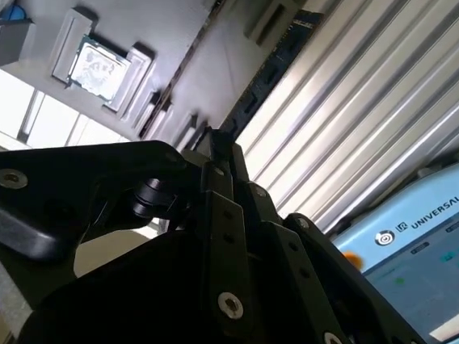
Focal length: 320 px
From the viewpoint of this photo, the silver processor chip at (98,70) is 24 centimetres away.
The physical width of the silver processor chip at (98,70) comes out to 4 centimetres.
